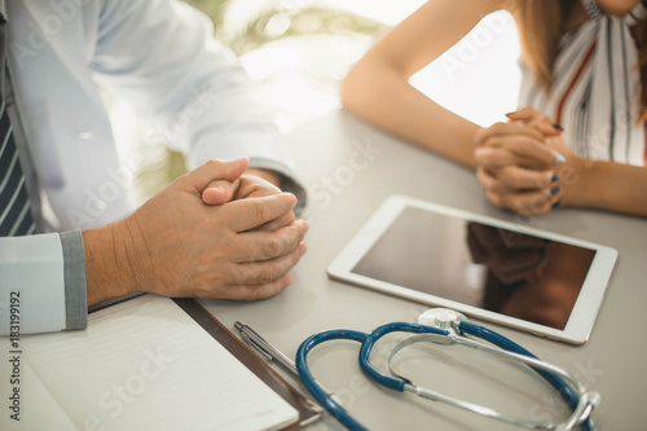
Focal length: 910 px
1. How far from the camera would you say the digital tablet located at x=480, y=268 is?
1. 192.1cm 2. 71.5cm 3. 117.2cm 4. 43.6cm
2
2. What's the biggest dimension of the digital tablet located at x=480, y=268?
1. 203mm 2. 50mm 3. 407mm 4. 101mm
1
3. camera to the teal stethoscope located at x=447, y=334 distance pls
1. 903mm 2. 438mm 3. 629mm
3
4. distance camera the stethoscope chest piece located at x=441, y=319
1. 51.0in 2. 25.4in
2
